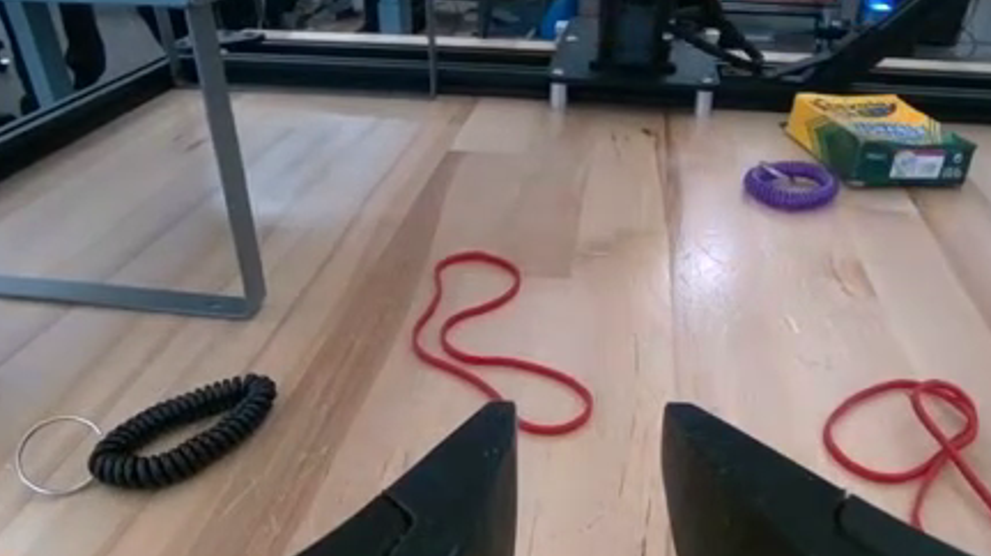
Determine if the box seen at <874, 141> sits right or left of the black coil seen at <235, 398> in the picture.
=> right
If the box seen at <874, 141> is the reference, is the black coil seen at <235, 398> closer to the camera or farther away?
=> closer
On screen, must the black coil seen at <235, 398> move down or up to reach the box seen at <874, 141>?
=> up
